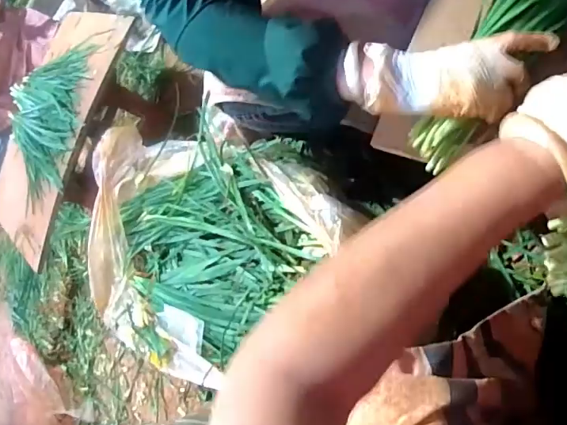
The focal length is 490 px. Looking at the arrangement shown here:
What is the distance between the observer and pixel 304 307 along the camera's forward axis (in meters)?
0.252

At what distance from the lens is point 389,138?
1.650 feet

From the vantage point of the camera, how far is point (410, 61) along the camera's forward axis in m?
0.422

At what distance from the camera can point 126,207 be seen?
0.905 meters

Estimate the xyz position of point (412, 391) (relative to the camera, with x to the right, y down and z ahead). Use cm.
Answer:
(10.6, 16.0, 40.2)

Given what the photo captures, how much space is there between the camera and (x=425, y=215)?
261 mm

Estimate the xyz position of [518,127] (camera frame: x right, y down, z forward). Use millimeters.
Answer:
(148, -56, 282)

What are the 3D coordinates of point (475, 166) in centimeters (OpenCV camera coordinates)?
(11.5, -2.8, 27.7)

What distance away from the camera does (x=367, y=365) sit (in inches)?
9.75

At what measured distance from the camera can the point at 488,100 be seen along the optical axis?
15.96 inches

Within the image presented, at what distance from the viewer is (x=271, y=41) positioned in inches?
16.92

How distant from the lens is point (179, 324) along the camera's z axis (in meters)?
0.766
